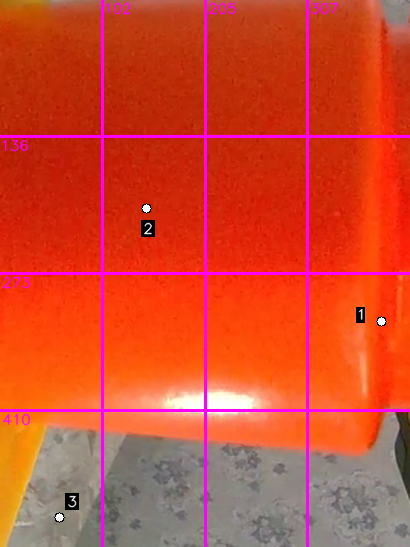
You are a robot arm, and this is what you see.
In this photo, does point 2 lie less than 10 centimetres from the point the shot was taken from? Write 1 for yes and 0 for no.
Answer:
1
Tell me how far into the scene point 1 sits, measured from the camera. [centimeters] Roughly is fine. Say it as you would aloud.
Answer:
Five centimetres
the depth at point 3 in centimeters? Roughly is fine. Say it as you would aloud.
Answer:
Sixty centimetres
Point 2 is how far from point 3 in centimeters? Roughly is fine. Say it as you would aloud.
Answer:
Sixty-one centimetres
